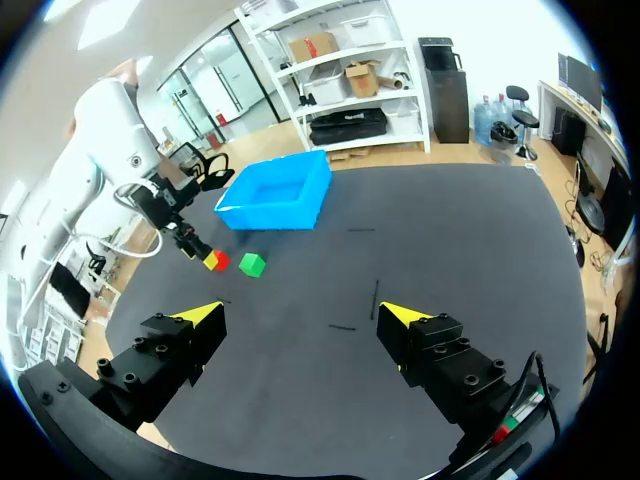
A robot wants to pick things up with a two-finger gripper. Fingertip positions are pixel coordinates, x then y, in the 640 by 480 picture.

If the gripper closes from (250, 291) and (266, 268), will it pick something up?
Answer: No

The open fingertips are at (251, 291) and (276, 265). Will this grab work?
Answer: No

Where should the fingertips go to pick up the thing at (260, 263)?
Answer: [[248, 286], [261, 251]]

